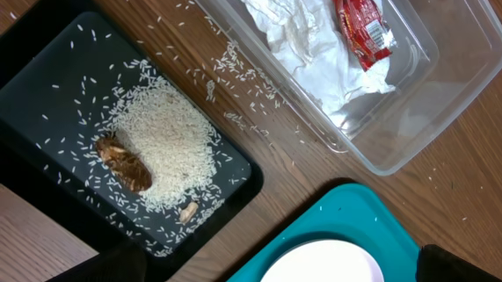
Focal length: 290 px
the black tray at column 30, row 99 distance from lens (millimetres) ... 289
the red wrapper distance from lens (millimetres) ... 321
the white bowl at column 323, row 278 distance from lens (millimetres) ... 395
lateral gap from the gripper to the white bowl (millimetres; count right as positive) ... 55
